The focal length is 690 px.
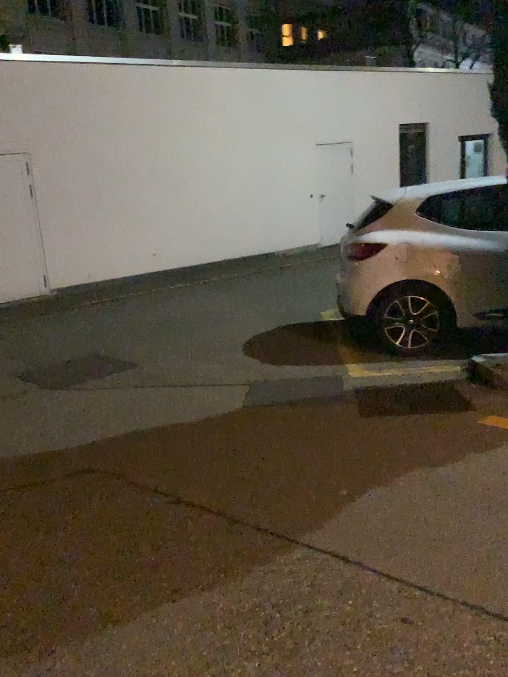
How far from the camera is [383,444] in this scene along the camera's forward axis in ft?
12.4

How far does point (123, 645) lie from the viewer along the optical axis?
233cm

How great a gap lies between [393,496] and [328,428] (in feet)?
3.12

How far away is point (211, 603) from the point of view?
98.8 inches

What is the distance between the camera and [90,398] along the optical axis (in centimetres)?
495

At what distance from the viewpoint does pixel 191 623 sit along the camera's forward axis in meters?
2.41

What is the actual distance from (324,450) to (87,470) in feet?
4.26

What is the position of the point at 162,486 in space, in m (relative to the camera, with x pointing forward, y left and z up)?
(3.51, 0.46, -0.75)

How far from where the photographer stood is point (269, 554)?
2.79 m

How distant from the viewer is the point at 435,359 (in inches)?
193

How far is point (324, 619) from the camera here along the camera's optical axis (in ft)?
7.73

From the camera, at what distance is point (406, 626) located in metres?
2.28

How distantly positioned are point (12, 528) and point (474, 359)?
312cm

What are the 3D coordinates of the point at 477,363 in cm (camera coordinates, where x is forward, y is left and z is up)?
(468, -151, -17)

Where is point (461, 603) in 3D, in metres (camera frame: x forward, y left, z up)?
(2.37, -0.70, -0.89)

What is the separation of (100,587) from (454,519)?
1.46 metres

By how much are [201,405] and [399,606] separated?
2.45 metres
